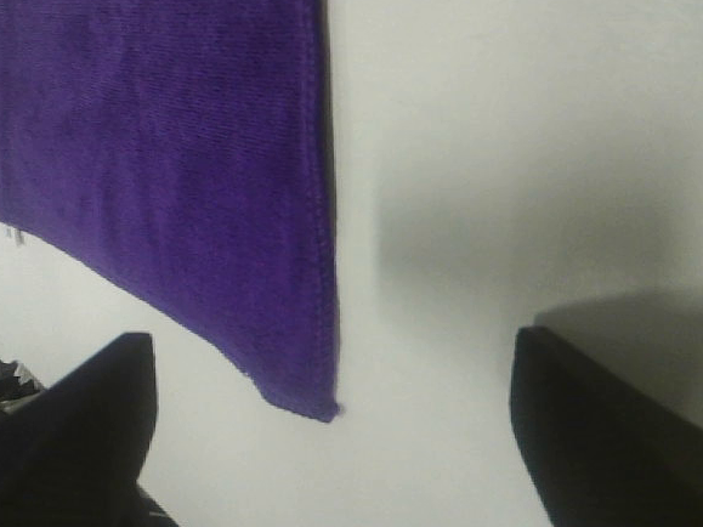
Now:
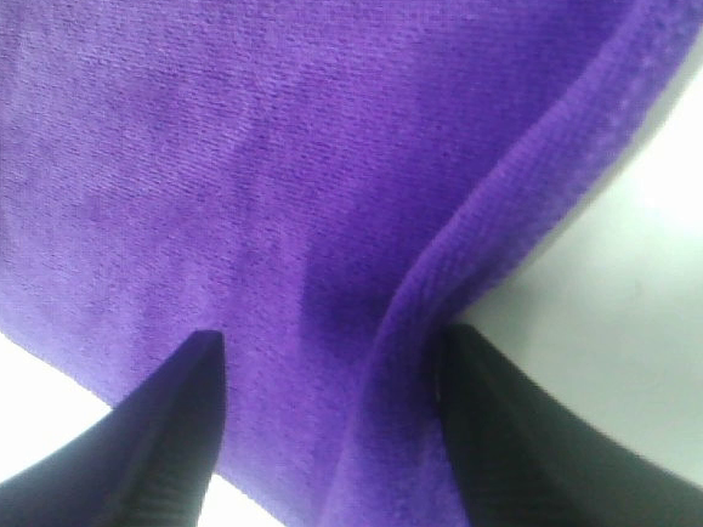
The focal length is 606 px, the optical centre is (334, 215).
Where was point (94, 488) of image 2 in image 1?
on the gripper
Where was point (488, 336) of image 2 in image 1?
moved
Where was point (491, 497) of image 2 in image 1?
on the gripper
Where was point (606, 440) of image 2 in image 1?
on the gripper
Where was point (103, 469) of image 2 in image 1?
on the gripper
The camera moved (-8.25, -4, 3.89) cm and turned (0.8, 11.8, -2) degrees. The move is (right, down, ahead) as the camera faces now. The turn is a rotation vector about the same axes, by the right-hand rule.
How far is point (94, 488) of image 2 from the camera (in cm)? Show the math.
In image 1: it moves with the camera, so can't triangulate
Depth by eye ≈ 6.8 cm
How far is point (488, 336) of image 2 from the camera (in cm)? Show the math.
In image 1: it moved, so can't triangulate
Depth by eye ≈ 11.6 cm
